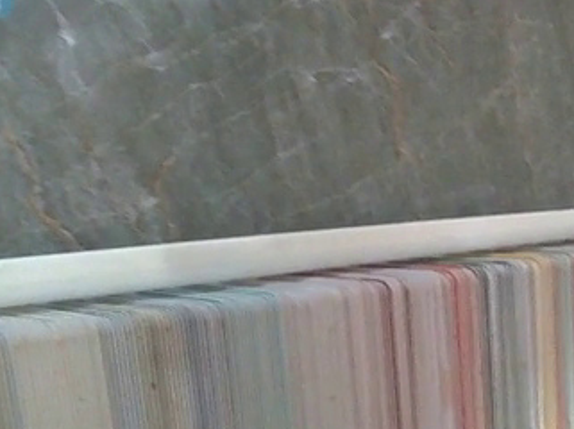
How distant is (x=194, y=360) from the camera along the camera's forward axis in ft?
0.408

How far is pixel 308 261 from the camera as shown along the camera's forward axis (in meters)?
0.154

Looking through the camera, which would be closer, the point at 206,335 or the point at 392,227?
the point at 206,335

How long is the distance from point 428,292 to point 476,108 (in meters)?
0.103

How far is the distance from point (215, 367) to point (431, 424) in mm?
55

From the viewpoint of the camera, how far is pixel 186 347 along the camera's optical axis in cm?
12.4

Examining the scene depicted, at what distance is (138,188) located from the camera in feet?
0.580

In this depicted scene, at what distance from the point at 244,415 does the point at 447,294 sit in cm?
5.5

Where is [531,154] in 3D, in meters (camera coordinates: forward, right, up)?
(0.249, 0.087, 0.021)

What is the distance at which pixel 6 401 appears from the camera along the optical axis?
10.9 cm

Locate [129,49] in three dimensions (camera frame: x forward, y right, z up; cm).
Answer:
(17.6, -3.8, 4.0)

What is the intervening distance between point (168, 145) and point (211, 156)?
0.012 m

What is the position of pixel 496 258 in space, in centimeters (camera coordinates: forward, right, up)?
(17.2, 5.2, -1.1)

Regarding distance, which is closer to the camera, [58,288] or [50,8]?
[58,288]

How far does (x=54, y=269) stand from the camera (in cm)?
12.6

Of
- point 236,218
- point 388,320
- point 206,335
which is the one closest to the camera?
point 206,335

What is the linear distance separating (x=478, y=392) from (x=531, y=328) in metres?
0.023

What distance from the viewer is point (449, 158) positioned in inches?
9.03

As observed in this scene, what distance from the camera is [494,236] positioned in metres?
0.182

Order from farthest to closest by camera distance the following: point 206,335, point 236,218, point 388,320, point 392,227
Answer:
point 236,218, point 392,227, point 388,320, point 206,335

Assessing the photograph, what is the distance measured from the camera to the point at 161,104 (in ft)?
0.590

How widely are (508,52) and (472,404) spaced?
0.134 metres

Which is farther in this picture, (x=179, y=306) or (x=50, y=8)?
(x=50, y=8)
